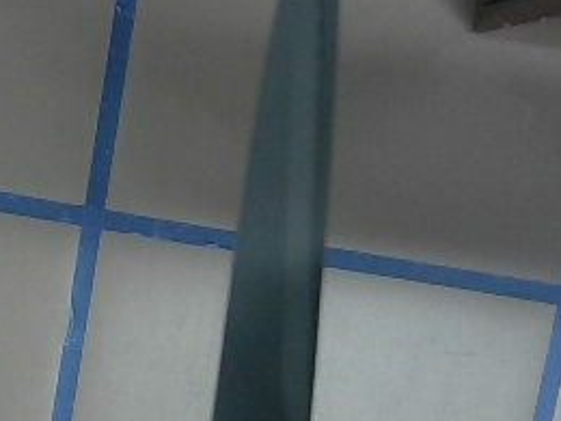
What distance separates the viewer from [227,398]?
0.14 meters

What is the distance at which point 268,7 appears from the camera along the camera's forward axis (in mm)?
480

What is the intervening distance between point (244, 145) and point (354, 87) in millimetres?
60

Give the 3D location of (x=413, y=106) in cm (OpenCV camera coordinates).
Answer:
(6.3, -5.0, 49.3)

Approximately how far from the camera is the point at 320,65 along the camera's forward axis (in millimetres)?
139

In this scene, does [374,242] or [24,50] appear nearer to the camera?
[24,50]

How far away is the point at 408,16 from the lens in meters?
0.49

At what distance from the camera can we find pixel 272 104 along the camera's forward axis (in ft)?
0.46

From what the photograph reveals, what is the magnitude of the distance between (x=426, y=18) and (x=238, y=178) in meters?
0.12

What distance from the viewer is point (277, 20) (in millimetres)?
141

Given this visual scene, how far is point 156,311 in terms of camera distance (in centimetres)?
48.9

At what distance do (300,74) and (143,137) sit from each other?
34.6 centimetres

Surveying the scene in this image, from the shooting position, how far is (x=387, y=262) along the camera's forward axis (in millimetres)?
500

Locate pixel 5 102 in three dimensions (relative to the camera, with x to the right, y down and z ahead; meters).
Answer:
(-0.131, -0.052, 0.468)

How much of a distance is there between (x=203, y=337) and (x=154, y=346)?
25mm

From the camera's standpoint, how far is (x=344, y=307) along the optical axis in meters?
0.50

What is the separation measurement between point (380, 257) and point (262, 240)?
0.36 m

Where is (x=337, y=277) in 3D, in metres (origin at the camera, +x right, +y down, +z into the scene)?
(0.028, 0.033, 0.499)

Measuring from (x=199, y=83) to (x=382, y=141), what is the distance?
9.3 cm

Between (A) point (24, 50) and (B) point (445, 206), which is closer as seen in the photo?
(A) point (24, 50)
